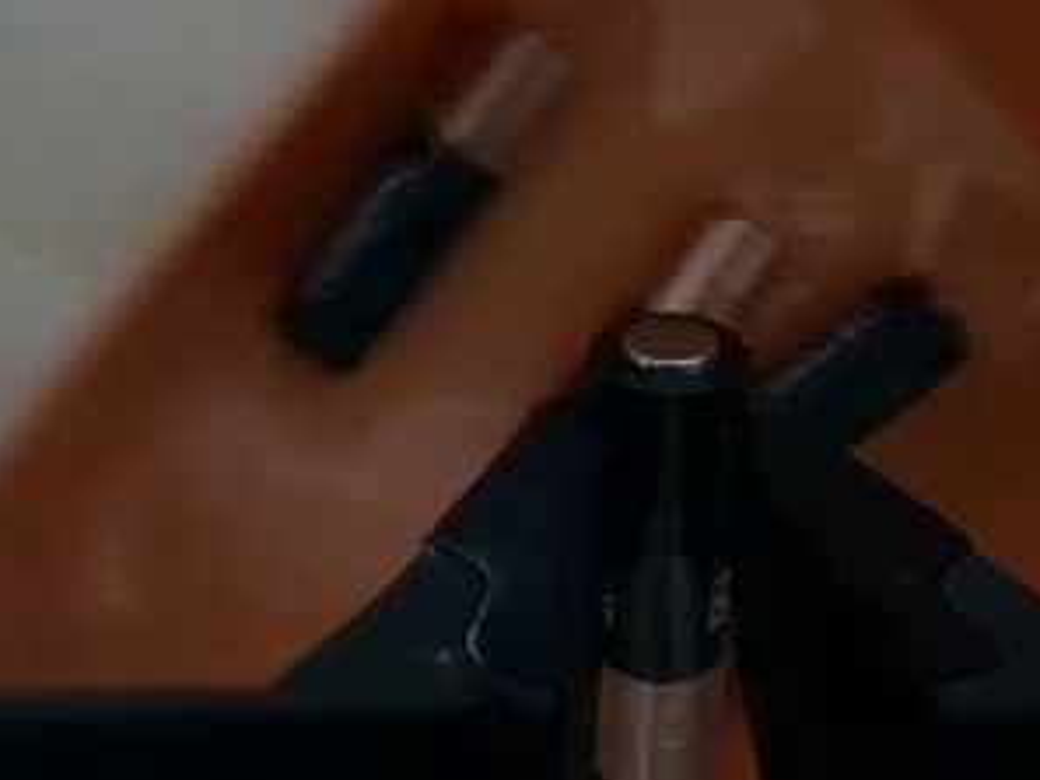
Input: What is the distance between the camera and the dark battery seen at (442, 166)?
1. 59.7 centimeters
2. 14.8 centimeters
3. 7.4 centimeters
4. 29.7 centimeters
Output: 2
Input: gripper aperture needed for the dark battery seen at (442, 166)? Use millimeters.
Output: 15 millimeters
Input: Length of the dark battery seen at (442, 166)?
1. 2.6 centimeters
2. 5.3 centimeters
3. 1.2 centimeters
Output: 2
